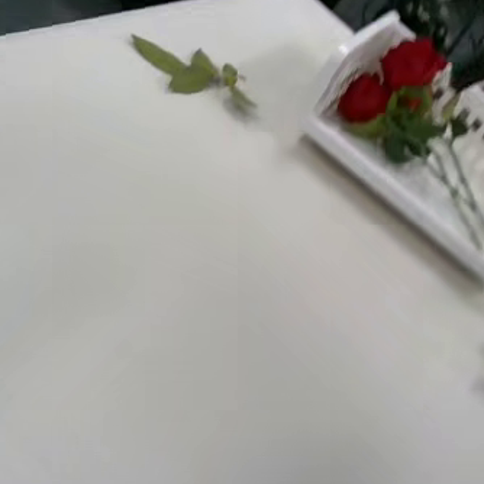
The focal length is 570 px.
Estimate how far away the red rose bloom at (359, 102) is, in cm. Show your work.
Physical size: about 7.2 cm
Endpoints: (341, 116), (383, 84)
Apparent size = sqrt((383 - 341)^2 + (116 - 84)^2) = 53 px
Distance from the camera = focal length * physical size / apparent size = 570 * 7.2 / 53 = 77.4 cm
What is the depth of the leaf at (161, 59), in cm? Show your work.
Physical size: about 6.3 cm
Endpoints: (132, 42), (180, 70)
Apparent size = sqrt((180 - 132)^2 + (70 - 42)^2) = 56 px
Distance from the camera = focal length * physical size / apparent size = 570 * 6.3 / 56 = 64.1 cm
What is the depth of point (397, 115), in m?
0.766
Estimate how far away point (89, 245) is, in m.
0.451
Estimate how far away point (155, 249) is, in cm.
48.4
